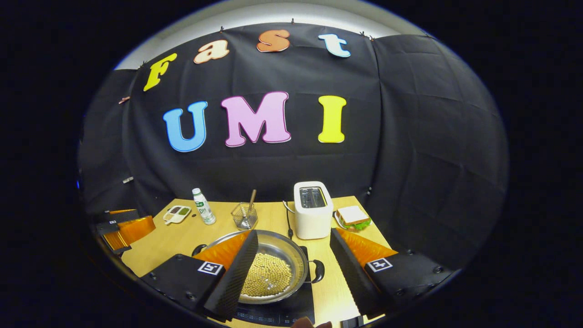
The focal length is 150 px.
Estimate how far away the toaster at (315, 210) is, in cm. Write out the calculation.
Actual span ≈ 12.4 cm
Edges: (293, 210), (333, 210)
Span in pixels = 333 - 293 = 40 px
Distance = focal length × actual span / span in pixels = 150 × 12.4 / 40 = 46.5 cm
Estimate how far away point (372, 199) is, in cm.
94.9
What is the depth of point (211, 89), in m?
0.667
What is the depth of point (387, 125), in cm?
77.0
